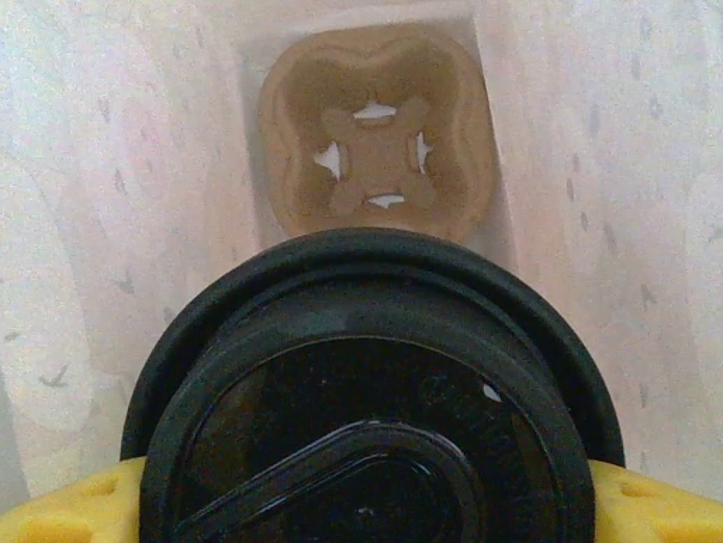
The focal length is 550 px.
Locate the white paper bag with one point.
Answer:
(75, 234)

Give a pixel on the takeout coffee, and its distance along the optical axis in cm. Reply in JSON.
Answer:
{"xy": [367, 487], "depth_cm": 8.1}

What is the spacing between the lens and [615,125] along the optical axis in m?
0.245

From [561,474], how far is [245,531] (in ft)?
0.152

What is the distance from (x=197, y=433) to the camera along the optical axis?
78mm

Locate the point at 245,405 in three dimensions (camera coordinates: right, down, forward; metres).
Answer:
(-0.017, 0.019, 0.079)

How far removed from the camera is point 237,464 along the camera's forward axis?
8.2 cm

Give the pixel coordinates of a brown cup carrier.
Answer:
(373,135)

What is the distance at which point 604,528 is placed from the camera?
7.2cm

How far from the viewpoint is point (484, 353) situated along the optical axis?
0.251 ft

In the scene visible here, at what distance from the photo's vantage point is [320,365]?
8.0 cm

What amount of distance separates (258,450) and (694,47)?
26.2 centimetres

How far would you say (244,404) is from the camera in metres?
0.079

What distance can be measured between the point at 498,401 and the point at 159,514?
5.1cm

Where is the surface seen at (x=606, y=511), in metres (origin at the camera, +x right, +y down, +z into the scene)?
(0.033, 0.033, 0.073)

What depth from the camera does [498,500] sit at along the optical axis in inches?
3.10
